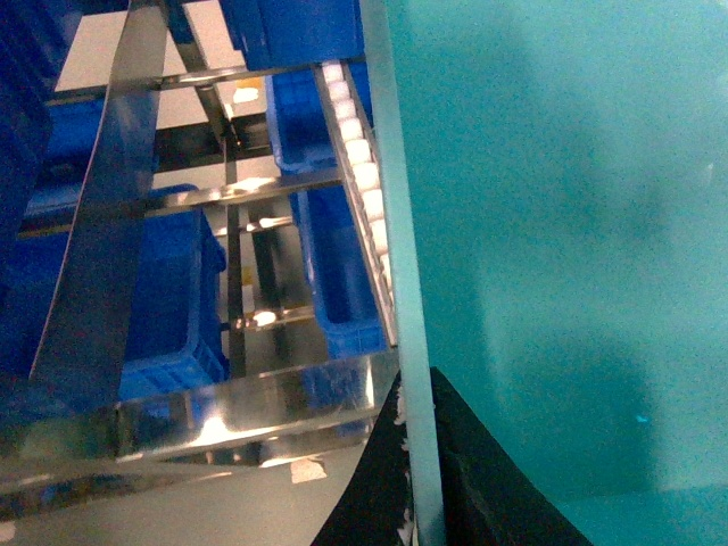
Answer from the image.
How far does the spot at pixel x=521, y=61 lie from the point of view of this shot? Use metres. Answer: About 0.186 m.
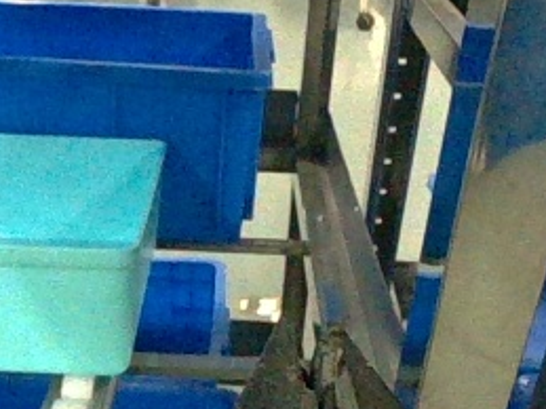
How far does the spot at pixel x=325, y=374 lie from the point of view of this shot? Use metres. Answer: About 0.089 m.
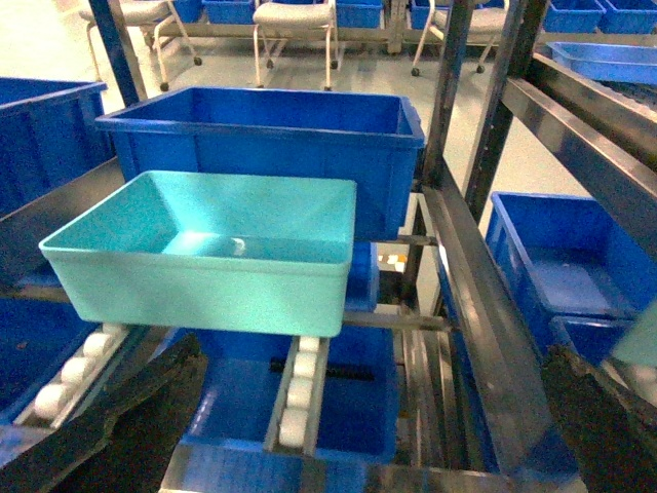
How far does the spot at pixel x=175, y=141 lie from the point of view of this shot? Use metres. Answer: About 0.606 m.
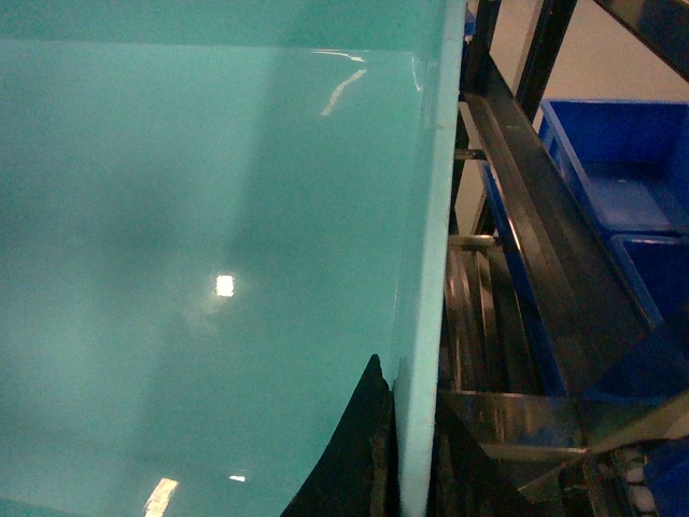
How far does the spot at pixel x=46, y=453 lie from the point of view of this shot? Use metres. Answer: About 0.165 m.
